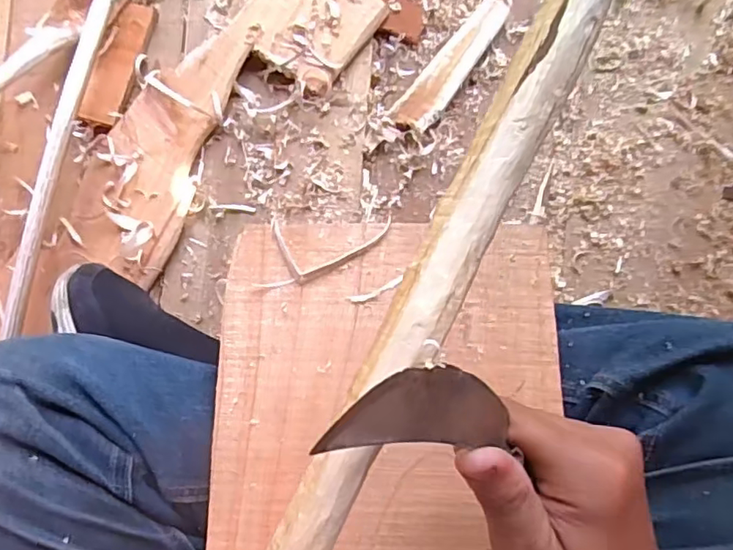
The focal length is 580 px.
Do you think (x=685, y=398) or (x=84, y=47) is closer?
(x=685, y=398)

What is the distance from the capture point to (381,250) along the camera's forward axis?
0.36 metres

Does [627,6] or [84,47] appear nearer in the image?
[84,47]

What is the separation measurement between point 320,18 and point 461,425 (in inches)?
18.13

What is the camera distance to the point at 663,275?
1.708 feet

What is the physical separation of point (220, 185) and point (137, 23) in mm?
171

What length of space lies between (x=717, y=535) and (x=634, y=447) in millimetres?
139

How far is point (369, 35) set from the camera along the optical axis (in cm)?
55.5

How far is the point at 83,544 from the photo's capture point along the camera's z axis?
11.45 inches

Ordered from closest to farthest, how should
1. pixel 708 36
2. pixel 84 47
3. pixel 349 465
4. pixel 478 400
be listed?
pixel 349 465 < pixel 478 400 < pixel 84 47 < pixel 708 36

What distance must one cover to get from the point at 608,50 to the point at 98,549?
56.0 cm

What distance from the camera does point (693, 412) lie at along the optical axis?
31.4 centimetres

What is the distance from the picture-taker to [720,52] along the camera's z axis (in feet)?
1.81

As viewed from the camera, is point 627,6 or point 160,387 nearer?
point 160,387

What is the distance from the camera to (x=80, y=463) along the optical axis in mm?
288

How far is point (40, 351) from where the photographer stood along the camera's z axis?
321mm

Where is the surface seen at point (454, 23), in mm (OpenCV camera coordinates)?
(78, -228, 566)

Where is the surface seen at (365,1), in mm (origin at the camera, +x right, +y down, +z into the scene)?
(-4, -243, 549)

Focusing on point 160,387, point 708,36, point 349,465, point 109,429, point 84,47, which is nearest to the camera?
point 349,465

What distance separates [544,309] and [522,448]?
0.518ft

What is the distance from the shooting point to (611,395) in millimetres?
327

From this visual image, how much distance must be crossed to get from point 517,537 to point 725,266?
1.368ft

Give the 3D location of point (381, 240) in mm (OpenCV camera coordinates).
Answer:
(8, -20, 365)
